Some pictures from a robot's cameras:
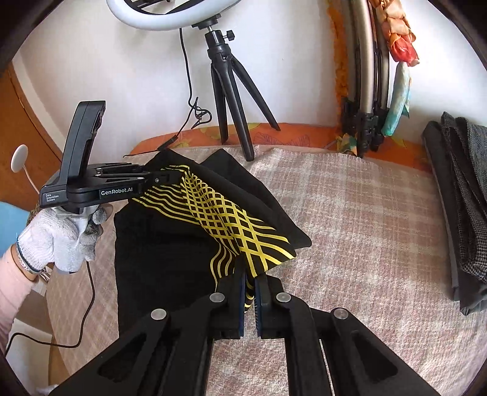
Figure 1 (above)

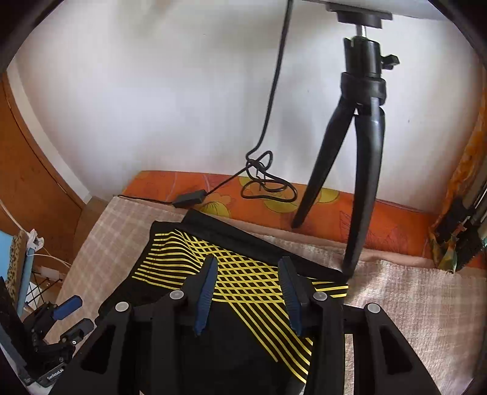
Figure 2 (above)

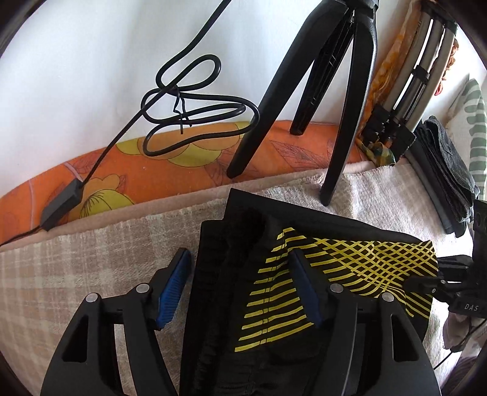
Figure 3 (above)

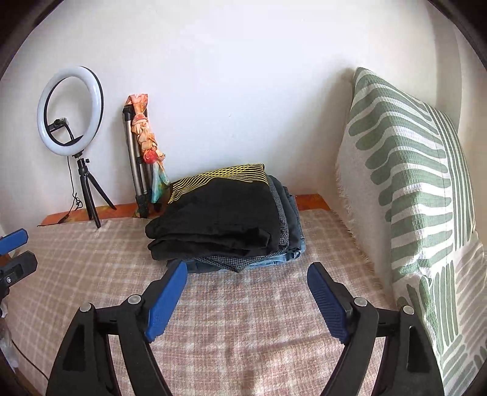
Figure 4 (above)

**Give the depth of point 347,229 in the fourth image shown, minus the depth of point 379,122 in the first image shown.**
9.8 inches

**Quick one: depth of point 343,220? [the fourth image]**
18.2 inches

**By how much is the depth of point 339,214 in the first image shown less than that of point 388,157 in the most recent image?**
5.1 inches

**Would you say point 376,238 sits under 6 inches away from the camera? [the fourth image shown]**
Nope

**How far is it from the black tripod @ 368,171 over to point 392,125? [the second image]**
4.0 inches

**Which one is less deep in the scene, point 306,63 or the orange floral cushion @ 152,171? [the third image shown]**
Point 306,63

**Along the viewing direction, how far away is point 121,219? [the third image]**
4.8 inches

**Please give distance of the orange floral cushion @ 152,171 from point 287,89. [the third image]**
5.1 inches

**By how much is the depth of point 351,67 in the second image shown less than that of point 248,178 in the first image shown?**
6.3 inches

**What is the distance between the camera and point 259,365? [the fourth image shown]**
8.0 inches

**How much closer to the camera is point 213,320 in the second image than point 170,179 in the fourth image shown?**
13.5 inches

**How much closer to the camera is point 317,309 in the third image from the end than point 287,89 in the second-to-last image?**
1.2 inches

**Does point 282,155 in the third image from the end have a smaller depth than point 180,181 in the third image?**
Nope

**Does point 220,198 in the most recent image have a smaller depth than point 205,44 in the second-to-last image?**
Nope

